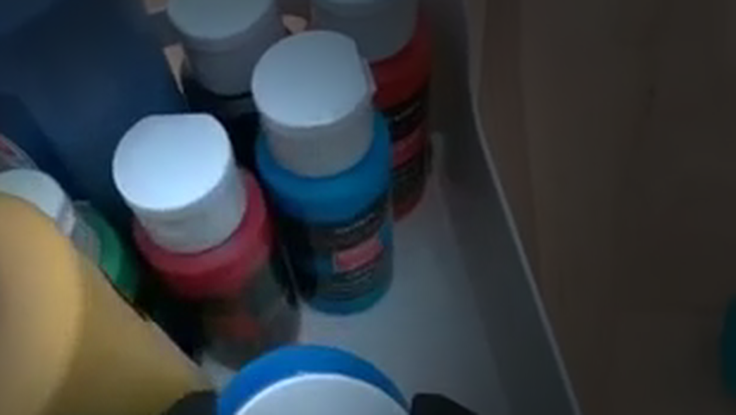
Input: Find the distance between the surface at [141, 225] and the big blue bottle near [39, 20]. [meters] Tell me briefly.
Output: It comes to 0.050 m.
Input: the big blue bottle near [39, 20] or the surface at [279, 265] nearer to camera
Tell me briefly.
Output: The big blue bottle near [39, 20] is the nearer one.
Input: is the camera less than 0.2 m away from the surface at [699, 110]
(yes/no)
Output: No.
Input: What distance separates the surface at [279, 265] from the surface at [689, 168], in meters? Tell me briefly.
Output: Close to 0.147 m.
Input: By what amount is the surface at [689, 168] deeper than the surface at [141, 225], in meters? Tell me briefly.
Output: Something like 0.102 m.
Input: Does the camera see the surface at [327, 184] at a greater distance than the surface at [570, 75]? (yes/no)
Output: No.
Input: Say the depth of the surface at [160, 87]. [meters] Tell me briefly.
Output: It's roughly 0.179 m from the lens.
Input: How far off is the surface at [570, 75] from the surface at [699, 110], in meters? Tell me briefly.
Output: I'd say 0.044 m.
